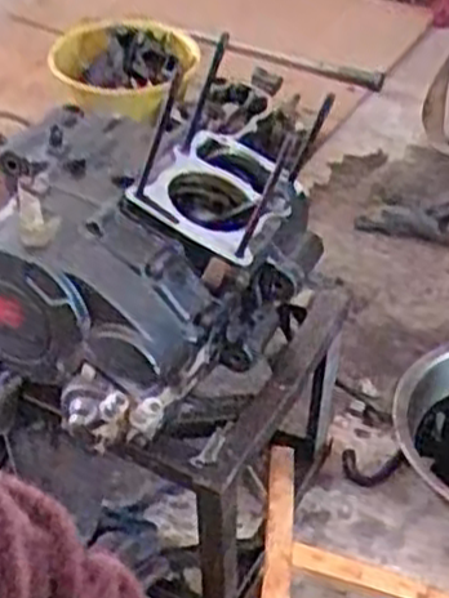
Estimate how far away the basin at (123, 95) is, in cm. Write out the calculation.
Endpoints: (47, 61), (199, 61)
Real size: about 24.9 cm
Size in pixels = 199 - 47 = 152 px
Focal length: about 940 px
Depth = focal length * real size / size in pixels = 940 * 24.9 / 152 = 154.0 cm
